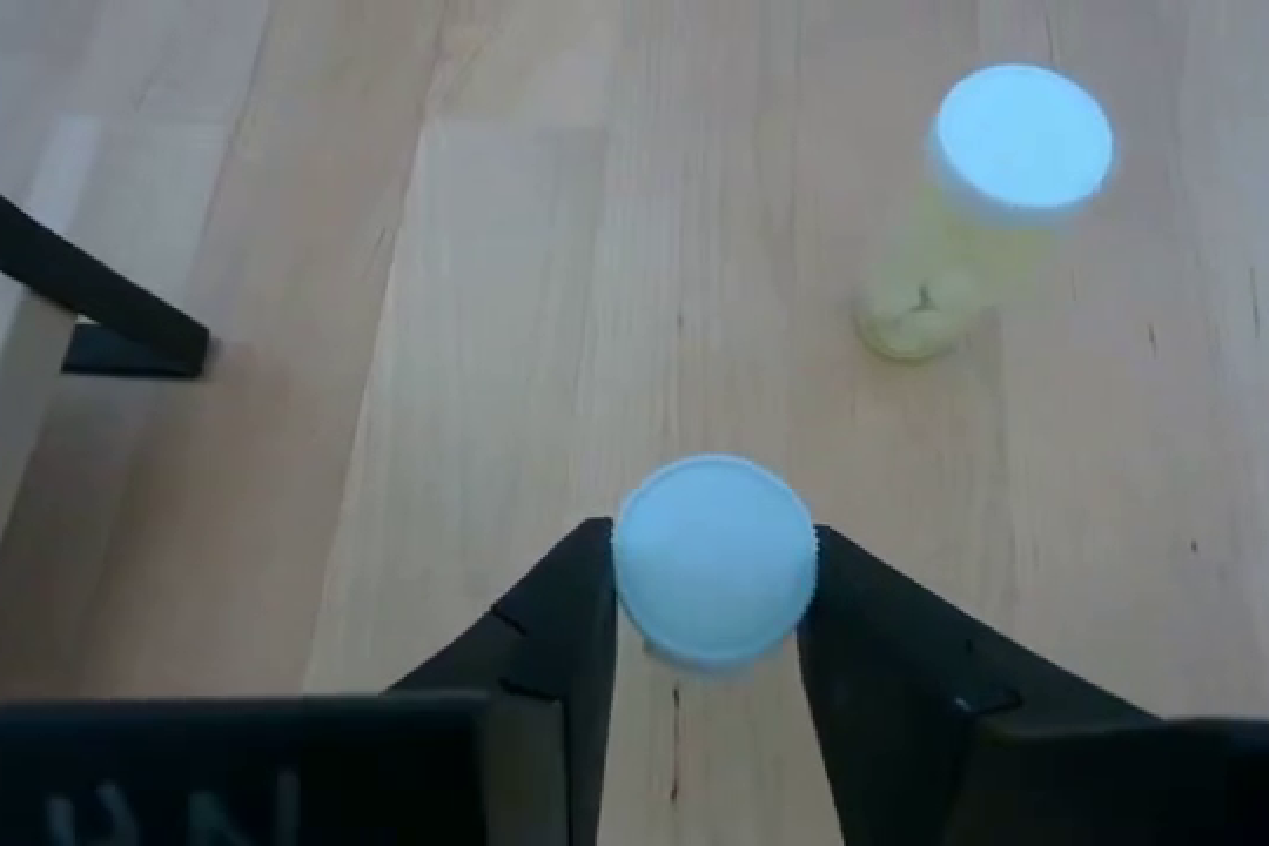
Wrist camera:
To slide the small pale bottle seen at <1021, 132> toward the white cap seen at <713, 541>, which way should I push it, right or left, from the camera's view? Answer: Left.
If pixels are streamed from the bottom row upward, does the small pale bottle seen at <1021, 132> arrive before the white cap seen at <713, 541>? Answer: No.
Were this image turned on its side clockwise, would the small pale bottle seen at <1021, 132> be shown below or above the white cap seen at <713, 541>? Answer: Below.
